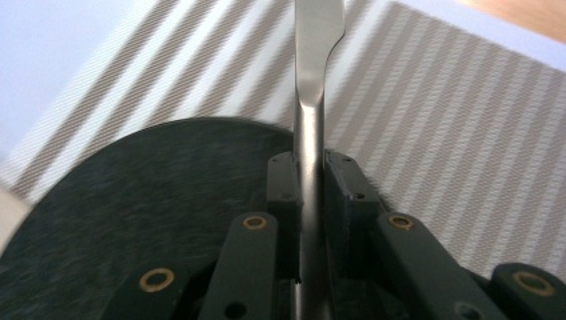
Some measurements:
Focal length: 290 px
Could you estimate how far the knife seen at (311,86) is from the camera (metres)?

About 0.107m from the camera.

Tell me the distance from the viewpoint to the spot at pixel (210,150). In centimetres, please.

About 14.8cm from the camera.

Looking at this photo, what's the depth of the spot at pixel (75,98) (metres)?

It's roughly 0.180m from the lens.

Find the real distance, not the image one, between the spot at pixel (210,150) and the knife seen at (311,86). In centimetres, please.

They're about 6.7cm apart.

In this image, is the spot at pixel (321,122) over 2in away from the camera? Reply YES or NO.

YES

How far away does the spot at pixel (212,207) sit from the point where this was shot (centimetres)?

Maybe 14.7cm.

